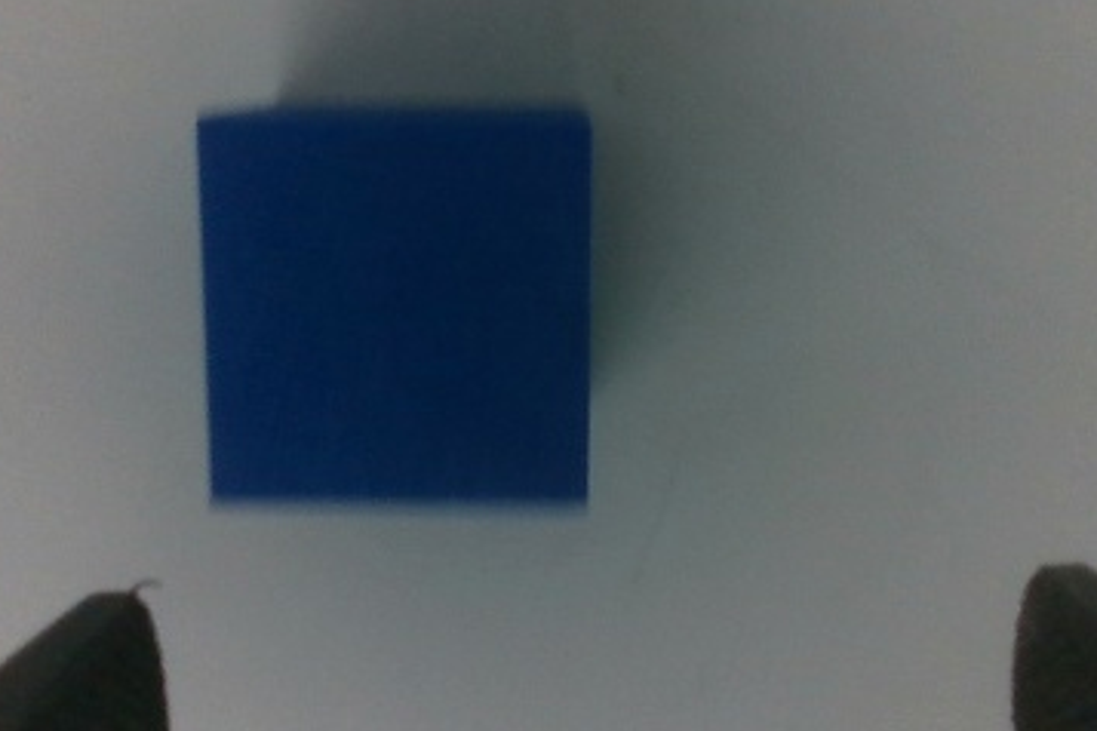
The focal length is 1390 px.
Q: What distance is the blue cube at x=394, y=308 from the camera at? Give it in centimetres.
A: 17.5 cm
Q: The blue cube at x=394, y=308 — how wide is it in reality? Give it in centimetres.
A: 4.9 cm
